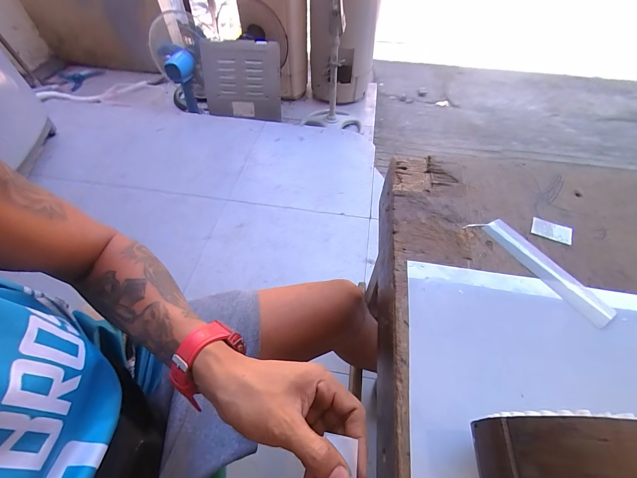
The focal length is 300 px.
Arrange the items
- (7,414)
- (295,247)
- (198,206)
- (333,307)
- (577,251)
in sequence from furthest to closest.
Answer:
1. (198,206)
2. (295,247)
3. (333,307)
4. (577,251)
5. (7,414)

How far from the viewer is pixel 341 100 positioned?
7.426 ft

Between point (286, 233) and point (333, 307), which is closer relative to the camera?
point (333, 307)

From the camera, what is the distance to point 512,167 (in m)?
0.420

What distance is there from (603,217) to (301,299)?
0.410 m

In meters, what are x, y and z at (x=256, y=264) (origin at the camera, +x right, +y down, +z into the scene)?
(-0.229, 0.096, 1.098)

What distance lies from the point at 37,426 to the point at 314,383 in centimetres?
20.4

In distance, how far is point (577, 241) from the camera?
1.147 feet

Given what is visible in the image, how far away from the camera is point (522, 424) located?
0.534ft

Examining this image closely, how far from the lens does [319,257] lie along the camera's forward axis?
111.9 cm

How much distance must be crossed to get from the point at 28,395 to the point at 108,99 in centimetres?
225.6

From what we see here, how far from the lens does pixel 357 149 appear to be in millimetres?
1505

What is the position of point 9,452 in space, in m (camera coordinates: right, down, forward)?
(-0.210, 0.145, 0.201)

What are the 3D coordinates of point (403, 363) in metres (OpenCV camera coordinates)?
(0.077, 0.112, 0.268)

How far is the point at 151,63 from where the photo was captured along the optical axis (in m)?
2.275

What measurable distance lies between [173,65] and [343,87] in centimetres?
107.9

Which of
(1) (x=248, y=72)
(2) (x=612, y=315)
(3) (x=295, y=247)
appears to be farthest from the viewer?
(1) (x=248, y=72)

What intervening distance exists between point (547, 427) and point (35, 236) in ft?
1.256

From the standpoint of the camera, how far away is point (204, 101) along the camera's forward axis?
195.6 centimetres

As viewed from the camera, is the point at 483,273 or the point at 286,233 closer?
the point at 483,273

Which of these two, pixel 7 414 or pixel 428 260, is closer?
pixel 7 414

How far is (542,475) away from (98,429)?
0.349 m

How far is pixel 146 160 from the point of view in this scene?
1617 millimetres
